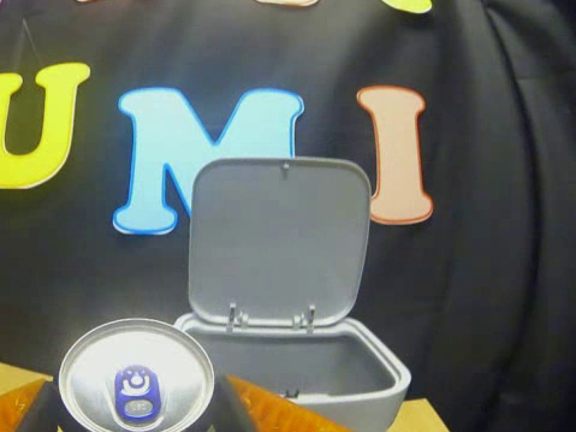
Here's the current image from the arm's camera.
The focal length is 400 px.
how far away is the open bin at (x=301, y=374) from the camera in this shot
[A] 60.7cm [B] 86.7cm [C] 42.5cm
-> [C] 42.5cm
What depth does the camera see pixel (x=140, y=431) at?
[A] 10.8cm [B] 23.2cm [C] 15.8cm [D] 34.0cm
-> [A] 10.8cm
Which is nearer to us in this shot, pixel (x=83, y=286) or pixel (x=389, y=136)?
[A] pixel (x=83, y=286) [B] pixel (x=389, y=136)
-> [A] pixel (x=83, y=286)
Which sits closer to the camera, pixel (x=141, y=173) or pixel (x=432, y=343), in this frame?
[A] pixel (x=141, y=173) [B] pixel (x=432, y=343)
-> [A] pixel (x=141, y=173)
